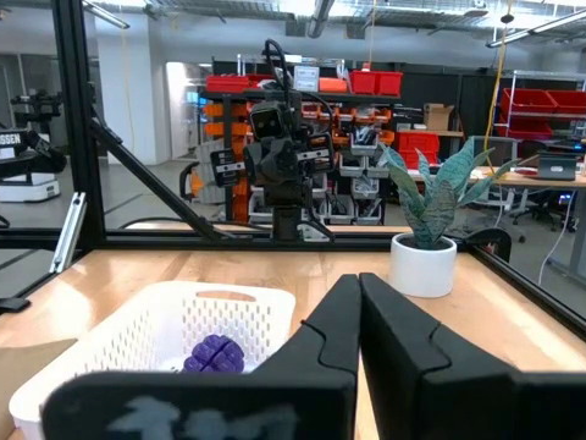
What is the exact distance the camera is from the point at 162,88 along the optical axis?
4991 mm

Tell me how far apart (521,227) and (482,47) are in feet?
7.767

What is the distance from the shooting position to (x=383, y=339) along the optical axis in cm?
7.4

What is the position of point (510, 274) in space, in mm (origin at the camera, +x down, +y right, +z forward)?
(89, 358, 624)

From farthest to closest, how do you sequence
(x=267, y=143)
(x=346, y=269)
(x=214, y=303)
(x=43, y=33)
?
(x=43, y=33)
(x=346, y=269)
(x=267, y=143)
(x=214, y=303)

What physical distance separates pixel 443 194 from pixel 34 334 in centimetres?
53.3

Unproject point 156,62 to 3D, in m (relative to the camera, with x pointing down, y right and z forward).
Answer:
(-1.904, -1.643, 4.886)

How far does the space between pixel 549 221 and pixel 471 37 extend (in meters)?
2.419

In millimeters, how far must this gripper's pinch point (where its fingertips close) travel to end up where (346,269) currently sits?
568

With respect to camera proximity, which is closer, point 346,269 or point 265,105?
point 265,105

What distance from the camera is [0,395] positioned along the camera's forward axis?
35.4 cm

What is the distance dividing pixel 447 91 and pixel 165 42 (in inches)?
131.84

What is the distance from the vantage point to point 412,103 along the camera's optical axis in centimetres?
402.7

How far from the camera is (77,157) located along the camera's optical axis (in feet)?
2.330

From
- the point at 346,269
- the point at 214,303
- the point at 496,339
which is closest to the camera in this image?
the point at 214,303

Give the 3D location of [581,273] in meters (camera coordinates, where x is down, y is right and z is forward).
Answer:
(0.389, 2.116, 2.738)

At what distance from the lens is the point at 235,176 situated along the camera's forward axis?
2.083ft

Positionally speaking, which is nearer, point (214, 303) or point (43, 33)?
point (214, 303)

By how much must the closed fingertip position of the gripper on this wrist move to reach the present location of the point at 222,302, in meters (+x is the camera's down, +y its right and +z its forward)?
(0.061, -0.085, 0.279)

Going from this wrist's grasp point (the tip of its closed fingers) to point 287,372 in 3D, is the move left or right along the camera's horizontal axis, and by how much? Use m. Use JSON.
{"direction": "left", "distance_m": 0.018}

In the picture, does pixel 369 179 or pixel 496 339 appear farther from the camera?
pixel 369 179

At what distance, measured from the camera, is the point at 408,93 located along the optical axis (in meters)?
4.050

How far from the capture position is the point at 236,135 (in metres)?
2.540

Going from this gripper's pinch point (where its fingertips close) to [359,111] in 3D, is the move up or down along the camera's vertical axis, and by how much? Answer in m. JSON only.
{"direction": "up", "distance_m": 0.635}

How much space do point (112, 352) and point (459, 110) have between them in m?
4.153

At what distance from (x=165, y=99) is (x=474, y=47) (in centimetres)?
385.8

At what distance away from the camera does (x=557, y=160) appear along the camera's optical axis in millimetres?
2316
